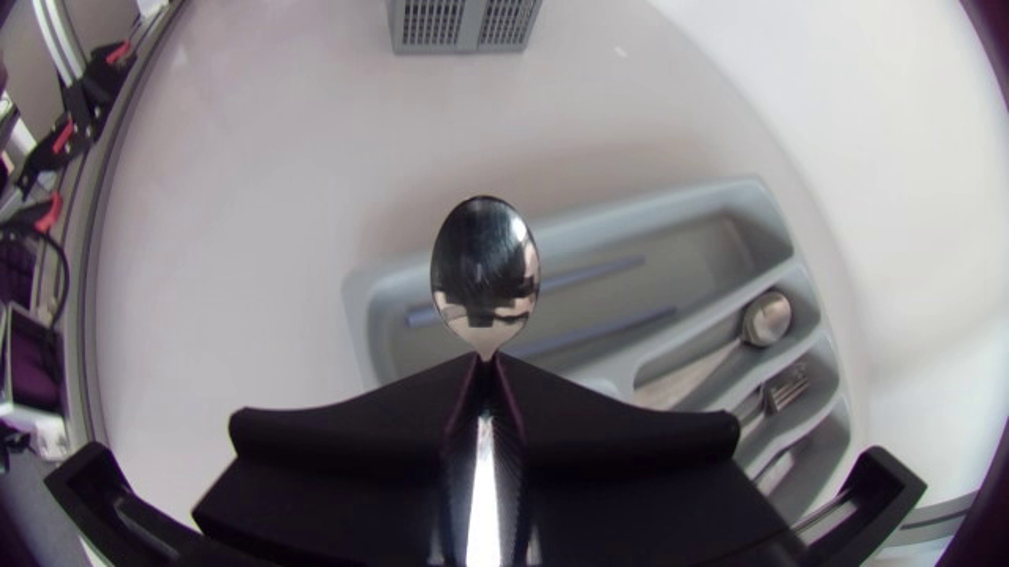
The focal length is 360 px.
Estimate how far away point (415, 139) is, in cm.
26.4
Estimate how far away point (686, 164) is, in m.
0.326
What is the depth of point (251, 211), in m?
0.213
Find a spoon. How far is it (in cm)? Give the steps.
Pixel: (484, 259)
Edge pixels: (441, 228), (529, 316)
Size in the image = √((529 - 441)² + (316 - 228)²) = 124 px
Physical size ≈ 3.7 cm
Distance from the camera = focal length × physical size / size in the image = 360 × 3.7 / 124 = 10.7 cm
